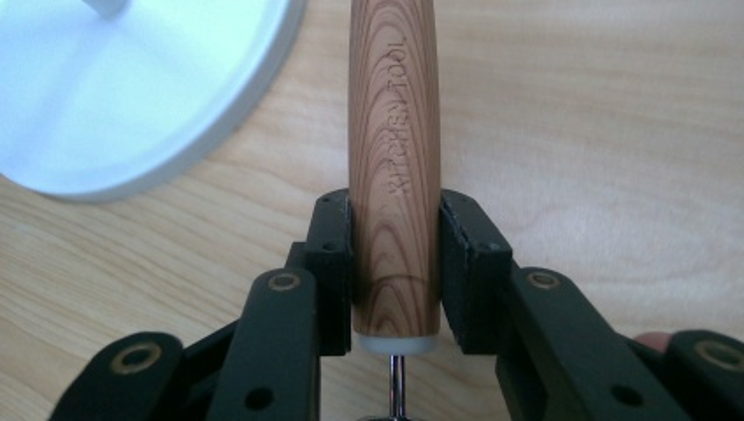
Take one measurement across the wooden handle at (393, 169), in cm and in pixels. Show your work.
Physical span: about 2.2 cm
Edges: (350, 169), (439, 169)
Span in pixels = 439 - 350 = 89 px
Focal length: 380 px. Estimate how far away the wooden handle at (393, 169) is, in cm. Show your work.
Distance = focal length * physical span / span in pixels = 380 * 2.2 / 89 = 9.4 cm
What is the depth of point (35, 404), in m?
0.168
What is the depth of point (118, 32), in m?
0.195
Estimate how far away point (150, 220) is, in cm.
17.5
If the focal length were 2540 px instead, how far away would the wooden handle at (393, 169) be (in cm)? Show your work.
Distance = focal length * physical span / span in pixels = 2540 * 2.2 / 89 = 62.8 cm
